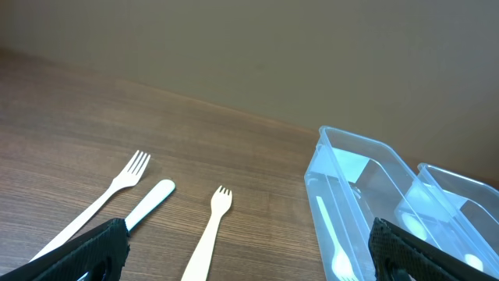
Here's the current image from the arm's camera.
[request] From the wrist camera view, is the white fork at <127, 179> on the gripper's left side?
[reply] yes
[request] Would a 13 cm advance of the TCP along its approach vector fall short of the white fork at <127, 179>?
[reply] yes
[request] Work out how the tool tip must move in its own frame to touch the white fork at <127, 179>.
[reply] 15.9 cm to the left; 11.7 cm down; 20.3 cm forward
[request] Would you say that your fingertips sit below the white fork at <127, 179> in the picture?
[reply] yes
